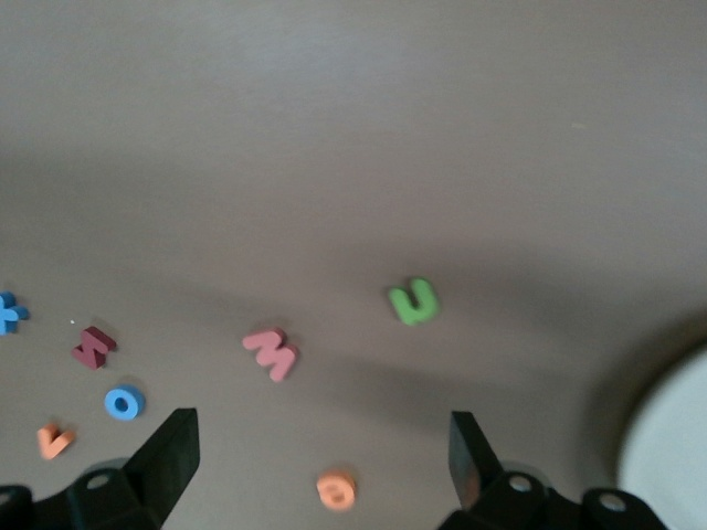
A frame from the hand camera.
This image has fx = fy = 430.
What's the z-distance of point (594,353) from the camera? 258 millimeters
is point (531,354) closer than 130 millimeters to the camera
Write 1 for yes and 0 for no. 0
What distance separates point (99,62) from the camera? 252 millimeters
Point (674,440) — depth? 257 millimeters
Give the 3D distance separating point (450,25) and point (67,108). 232 millimeters
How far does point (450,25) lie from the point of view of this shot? 226 millimeters
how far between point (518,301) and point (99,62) 288 millimeters
